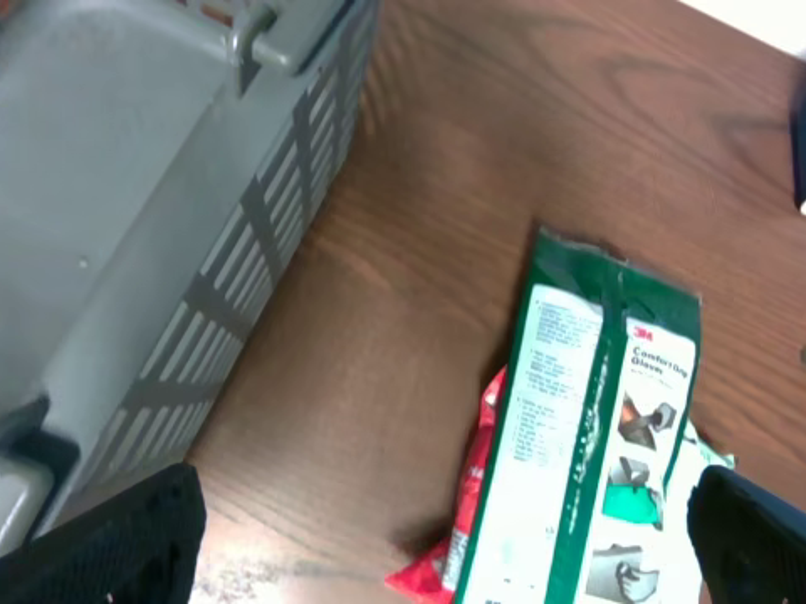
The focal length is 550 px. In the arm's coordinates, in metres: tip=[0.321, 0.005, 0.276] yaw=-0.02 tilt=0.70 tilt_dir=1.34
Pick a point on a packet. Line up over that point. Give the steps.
Packet: at (566, 546)
Going straight down, the gripper lands at: (365, 444)
Error right in the image ≈ 0.121 m
Error up in the image ≈ -0.058 m
Image right, in the arm's axes = (cos(yaw), sin(yaw)) = (cos(-0.02), sin(-0.02)) = (1.000, -0.020)
Image up, in the arm's axes = (-sin(yaw), cos(yaw)) = (0.020, 1.000)
Move = error right * image right + error up * image up = 0.121 * (1.000, -0.020) + (-0.058) * (0.020, 1.000) = (0.120, -0.060) m
New position = tip + move = (0.321, 0.005) + (0.120, -0.060) = (0.441, -0.055) m
Length of the move = sqrt(0.120^2 + (-0.060)^2) = 0.134 m
Lined up already (within 0.02 m)? 0.134 >= 0.02, so no
